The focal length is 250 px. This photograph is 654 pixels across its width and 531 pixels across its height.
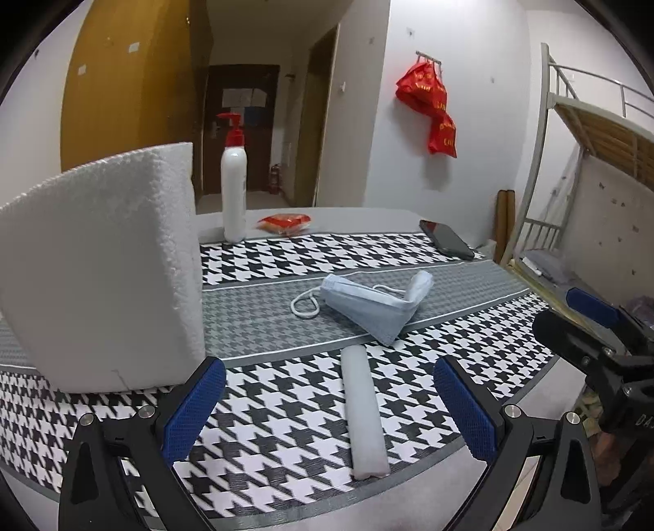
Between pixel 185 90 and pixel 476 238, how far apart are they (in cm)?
301.8

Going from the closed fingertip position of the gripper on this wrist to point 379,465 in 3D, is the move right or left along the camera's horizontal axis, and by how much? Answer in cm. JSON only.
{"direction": "right", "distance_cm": 3.1}

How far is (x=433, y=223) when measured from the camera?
1.757 ft

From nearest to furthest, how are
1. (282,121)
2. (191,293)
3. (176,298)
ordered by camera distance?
(176,298) → (191,293) → (282,121)

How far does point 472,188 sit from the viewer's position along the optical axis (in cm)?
161.9

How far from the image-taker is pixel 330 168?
1801 millimetres

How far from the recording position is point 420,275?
259 millimetres

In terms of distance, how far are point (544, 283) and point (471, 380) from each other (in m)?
1.467

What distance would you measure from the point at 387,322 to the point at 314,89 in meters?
2.828

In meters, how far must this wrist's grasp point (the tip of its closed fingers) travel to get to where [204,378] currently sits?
0.066

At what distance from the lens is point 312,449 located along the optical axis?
13.7 centimetres

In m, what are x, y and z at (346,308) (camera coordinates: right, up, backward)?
(0.017, -0.023, -0.236)

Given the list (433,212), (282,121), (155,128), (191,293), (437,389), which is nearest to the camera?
(437,389)

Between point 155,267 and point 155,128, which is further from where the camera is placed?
point 155,128

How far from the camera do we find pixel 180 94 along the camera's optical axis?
140.6 cm

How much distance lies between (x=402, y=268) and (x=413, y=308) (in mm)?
161

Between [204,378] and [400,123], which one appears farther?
[400,123]

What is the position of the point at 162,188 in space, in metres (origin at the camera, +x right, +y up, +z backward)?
(-0.080, 0.046, -0.095)

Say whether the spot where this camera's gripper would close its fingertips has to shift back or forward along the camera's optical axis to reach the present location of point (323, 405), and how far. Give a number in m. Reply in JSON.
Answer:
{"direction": "forward", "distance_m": 0.037}

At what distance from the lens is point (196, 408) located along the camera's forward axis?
0.077 meters

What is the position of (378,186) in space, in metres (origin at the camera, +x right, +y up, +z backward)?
(0.290, 0.575, -1.384)

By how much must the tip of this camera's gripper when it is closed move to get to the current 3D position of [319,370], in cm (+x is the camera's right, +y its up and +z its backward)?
(-0.7, -3.5, -6.4)

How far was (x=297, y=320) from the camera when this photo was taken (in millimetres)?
243

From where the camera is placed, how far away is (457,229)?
179.4 centimetres

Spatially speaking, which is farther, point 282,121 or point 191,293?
point 282,121

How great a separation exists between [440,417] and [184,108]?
108.09 inches

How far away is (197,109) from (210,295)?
330.9cm
